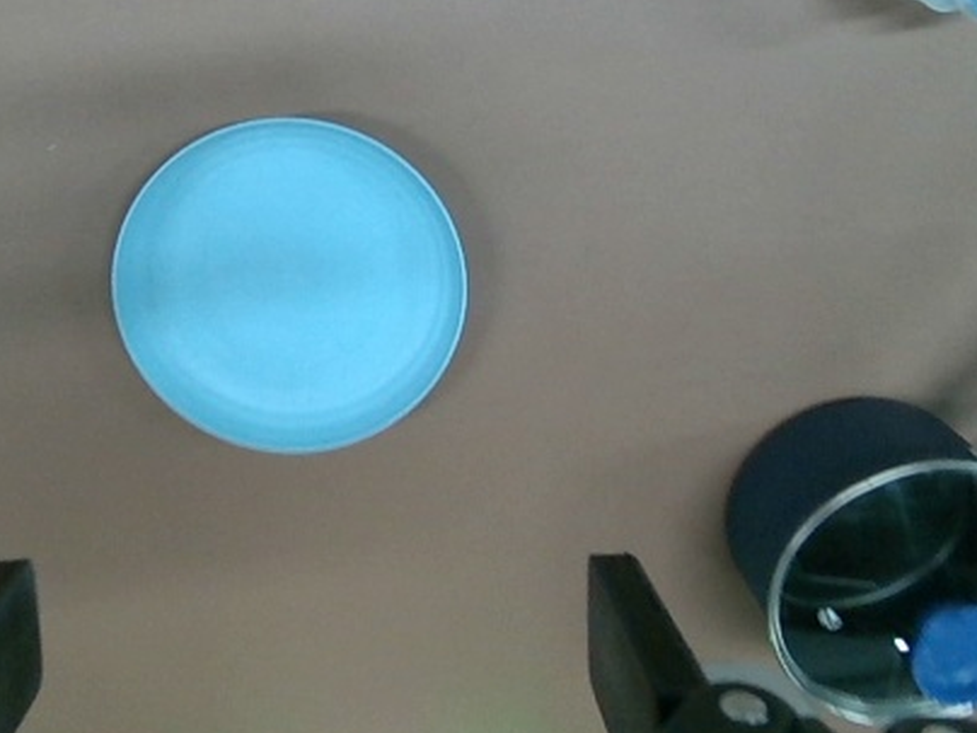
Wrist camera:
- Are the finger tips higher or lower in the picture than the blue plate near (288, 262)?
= lower
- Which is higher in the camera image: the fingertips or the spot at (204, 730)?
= the fingertips
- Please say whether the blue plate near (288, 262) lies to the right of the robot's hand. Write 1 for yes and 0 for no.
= 0
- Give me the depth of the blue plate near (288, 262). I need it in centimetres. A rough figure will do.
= 54
